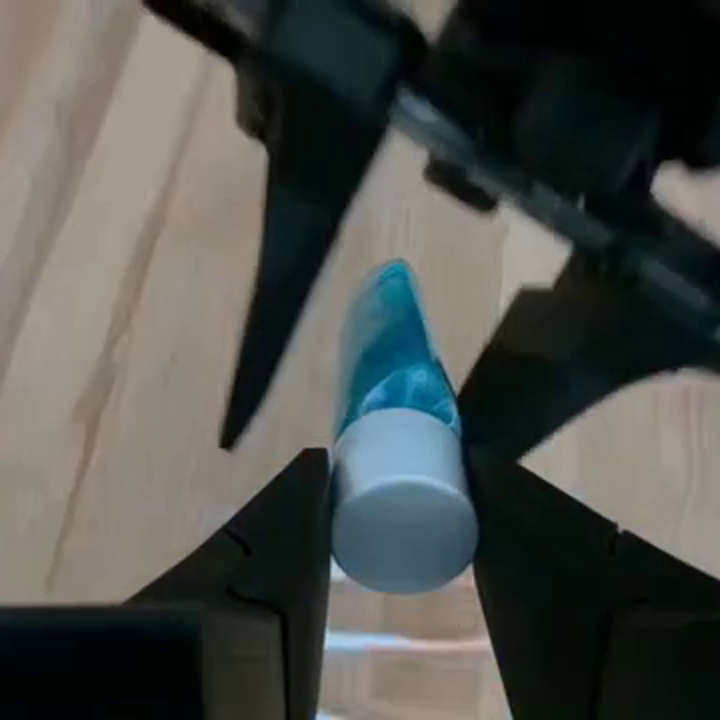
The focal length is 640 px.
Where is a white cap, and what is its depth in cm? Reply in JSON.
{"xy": [403, 537], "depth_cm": 9.1}
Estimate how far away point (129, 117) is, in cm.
35.8
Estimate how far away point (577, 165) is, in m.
0.124
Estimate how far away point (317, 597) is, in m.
0.077
